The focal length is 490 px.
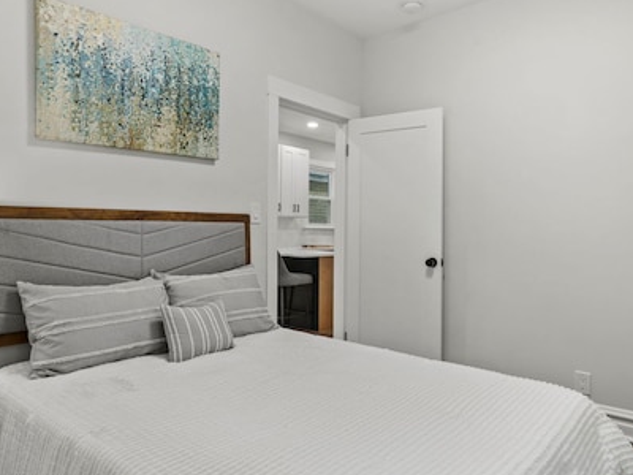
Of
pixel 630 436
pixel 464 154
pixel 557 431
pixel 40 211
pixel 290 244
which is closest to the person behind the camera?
pixel 557 431

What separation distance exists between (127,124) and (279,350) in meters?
1.37

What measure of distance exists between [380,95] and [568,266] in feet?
6.44

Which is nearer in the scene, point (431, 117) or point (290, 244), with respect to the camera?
point (431, 117)

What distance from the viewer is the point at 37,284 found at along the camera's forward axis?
217 cm

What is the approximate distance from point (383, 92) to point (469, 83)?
736 millimetres

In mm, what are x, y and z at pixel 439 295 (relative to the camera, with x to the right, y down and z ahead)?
(882, 414, 3467)

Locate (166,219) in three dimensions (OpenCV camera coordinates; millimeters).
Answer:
(-799, -95, 2709)

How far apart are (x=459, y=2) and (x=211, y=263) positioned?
2462mm

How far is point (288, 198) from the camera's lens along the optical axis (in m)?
6.19

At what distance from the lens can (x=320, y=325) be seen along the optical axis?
17.7 ft

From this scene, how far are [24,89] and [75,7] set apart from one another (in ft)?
1.50

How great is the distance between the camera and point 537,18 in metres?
3.14

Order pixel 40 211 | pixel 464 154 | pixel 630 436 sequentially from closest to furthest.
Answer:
pixel 40 211 → pixel 630 436 → pixel 464 154

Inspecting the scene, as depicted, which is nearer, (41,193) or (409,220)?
(41,193)

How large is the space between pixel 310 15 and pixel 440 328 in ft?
8.03

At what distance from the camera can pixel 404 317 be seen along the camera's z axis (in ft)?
11.9

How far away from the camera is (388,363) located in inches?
80.8

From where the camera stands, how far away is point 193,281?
8.10ft

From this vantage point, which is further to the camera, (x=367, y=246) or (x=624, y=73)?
(x=367, y=246)

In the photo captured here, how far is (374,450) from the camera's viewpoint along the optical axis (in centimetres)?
124

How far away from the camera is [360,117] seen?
4.06 m

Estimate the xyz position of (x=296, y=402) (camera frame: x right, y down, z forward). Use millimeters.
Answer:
(-62, 541, 1598)
